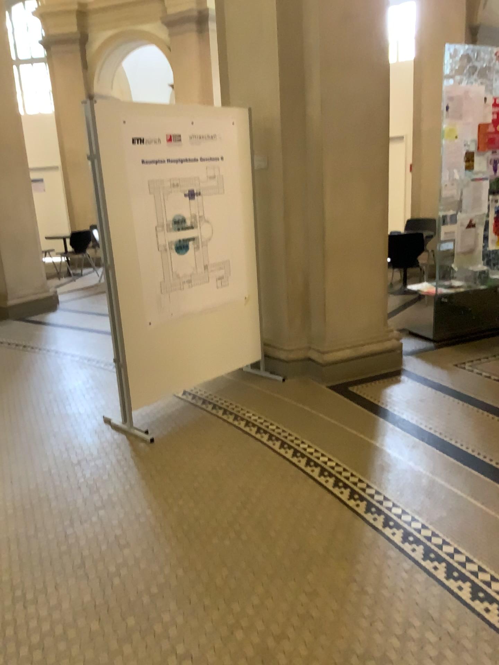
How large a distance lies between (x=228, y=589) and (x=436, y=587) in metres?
0.77

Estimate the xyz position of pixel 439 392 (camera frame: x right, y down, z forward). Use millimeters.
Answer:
(1295, 424, 3814)

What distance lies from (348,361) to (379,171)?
140 centimetres

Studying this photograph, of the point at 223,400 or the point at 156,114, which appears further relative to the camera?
the point at 223,400

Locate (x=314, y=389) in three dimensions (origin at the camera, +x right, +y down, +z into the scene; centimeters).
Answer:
(46, 42, 399)

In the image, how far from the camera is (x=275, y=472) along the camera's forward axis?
2.89m

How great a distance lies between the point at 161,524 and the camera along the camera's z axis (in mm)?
2506

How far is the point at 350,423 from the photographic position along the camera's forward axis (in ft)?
11.3

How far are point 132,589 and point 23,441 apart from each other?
1.65m

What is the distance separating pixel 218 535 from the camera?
2412 mm

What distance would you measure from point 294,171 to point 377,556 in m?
2.64

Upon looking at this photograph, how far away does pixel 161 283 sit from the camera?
11.3 feet

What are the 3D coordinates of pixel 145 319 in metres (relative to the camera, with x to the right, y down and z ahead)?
(-0.64, -0.07, 3.39)

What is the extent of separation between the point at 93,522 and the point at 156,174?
77.6 inches

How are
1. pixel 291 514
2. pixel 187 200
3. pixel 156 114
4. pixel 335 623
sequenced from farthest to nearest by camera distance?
pixel 187 200
pixel 156 114
pixel 291 514
pixel 335 623

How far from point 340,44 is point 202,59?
1.59 meters

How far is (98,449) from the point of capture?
3.27m

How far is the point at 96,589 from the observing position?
2.13 meters

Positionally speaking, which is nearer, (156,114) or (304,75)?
(156,114)

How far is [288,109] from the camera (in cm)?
382

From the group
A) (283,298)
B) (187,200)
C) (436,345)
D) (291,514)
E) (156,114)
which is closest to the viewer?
(291,514)

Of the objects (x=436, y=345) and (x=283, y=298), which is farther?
(x=436, y=345)

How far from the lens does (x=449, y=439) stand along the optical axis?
10.3 ft
